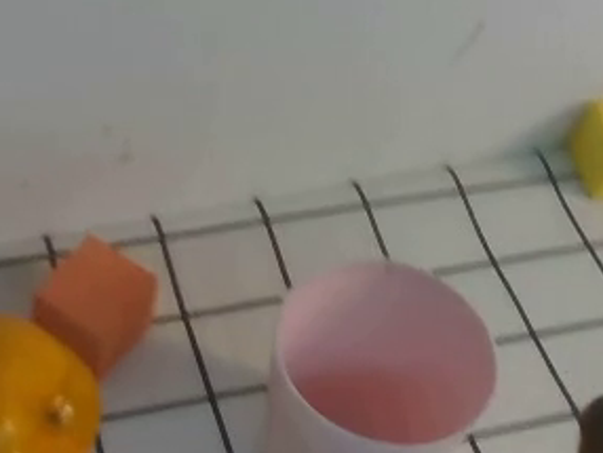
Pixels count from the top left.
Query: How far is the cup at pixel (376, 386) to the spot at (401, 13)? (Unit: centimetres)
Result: 14.9 cm
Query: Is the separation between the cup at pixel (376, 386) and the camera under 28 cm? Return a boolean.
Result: false
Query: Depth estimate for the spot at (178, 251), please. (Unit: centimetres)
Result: 56.3 cm
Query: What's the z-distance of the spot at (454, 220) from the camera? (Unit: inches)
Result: 23.6 in
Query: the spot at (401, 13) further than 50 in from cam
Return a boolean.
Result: false
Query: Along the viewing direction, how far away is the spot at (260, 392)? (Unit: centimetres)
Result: 52.6 cm
